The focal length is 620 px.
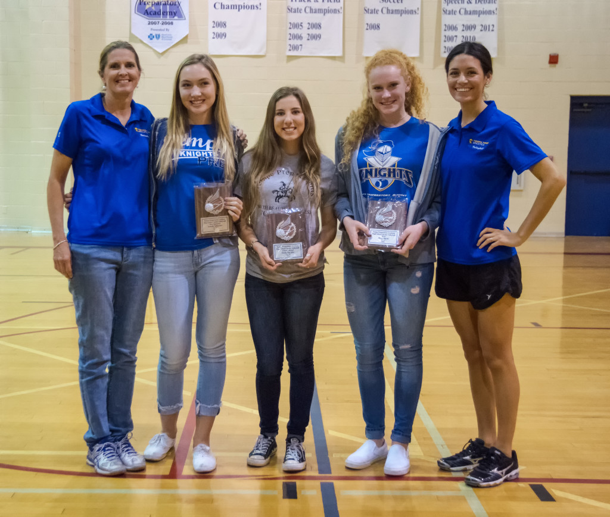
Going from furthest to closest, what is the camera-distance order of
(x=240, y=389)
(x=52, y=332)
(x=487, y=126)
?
(x=52, y=332) → (x=240, y=389) → (x=487, y=126)

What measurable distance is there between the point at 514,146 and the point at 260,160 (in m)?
0.97

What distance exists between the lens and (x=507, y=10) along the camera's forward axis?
9.39 metres

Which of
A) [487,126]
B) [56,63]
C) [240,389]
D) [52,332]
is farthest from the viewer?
[56,63]

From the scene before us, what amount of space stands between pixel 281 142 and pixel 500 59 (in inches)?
321

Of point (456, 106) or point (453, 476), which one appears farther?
point (456, 106)

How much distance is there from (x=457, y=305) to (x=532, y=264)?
18.9ft

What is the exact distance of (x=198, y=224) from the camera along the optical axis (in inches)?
94.6

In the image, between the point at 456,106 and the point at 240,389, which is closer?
the point at 240,389

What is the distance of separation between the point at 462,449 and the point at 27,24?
9.15m

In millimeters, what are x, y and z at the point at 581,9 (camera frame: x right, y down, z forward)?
(4222, -3808, 9430)

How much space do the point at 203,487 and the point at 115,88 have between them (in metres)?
1.56

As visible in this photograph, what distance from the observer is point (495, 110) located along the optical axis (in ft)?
7.77

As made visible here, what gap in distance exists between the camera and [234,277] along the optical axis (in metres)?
2.52

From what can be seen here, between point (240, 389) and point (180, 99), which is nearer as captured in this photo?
point (180, 99)

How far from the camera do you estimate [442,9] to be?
9.30m

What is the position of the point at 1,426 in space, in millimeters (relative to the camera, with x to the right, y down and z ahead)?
(-1422, 790, 2889)

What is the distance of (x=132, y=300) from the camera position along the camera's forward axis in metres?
2.48

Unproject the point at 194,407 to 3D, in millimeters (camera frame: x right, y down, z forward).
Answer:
(-577, 781, 3219)

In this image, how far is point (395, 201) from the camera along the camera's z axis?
238 centimetres

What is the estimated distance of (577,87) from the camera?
381 inches

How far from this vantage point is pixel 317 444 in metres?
2.78

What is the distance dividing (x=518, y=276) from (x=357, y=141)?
82 cm
